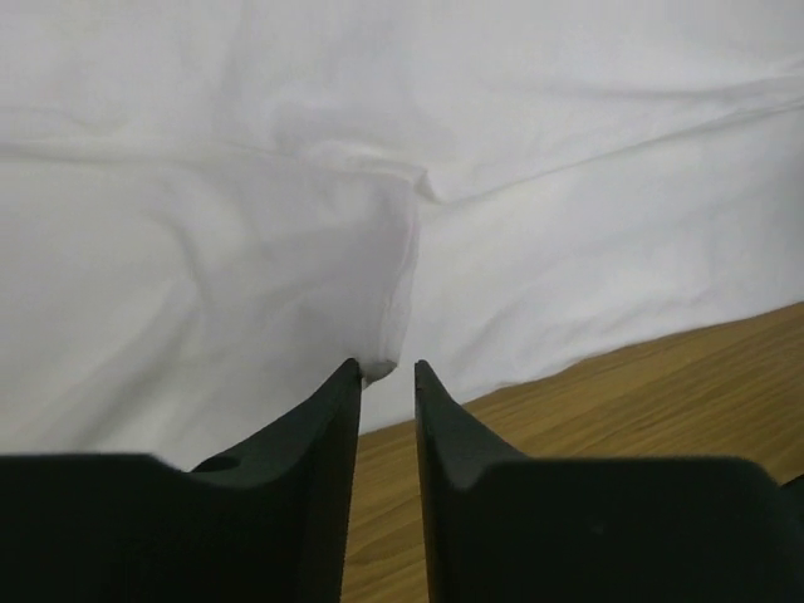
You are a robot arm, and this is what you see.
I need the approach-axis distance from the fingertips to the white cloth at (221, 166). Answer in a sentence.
The white cloth at (221, 166) is 2.5 inches ahead.
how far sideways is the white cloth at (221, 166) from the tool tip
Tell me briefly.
Looks like 2.2 inches to the left.
